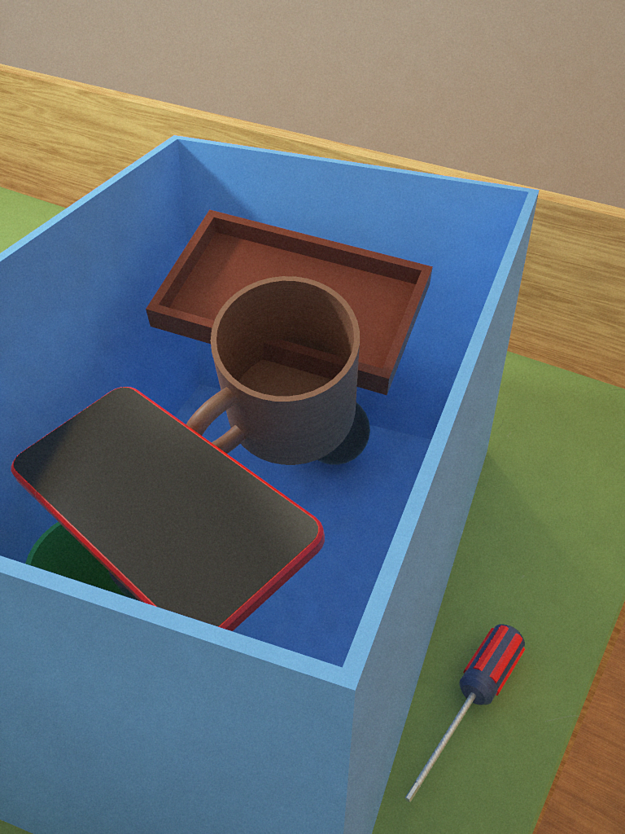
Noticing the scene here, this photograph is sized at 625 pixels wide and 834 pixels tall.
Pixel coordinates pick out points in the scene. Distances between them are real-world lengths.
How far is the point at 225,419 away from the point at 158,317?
7.31 inches

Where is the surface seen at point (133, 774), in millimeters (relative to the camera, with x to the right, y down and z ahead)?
(-71, 142, 316)

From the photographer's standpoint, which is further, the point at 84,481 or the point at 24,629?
the point at 84,481

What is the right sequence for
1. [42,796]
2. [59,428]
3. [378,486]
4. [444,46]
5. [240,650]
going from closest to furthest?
1. [240,650]
2. [42,796]
3. [59,428]
4. [378,486]
5. [444,46]

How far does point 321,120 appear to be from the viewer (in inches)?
98.87

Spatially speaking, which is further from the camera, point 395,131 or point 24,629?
point 395,131

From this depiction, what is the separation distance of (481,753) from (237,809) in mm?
191

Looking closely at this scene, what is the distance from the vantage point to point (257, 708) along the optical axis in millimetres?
251

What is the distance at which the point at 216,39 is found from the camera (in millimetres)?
2334

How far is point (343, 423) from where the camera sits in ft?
1.466

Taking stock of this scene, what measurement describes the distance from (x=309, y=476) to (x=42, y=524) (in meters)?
0.199

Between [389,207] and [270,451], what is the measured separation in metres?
0.202

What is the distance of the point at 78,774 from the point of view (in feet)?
1.104

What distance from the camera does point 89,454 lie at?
0.392 meters

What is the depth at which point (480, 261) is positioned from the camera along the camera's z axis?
541 millimetres

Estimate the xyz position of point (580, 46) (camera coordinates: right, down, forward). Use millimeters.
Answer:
(825, -1138, 2445)

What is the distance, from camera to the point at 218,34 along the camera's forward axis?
91.60 inches
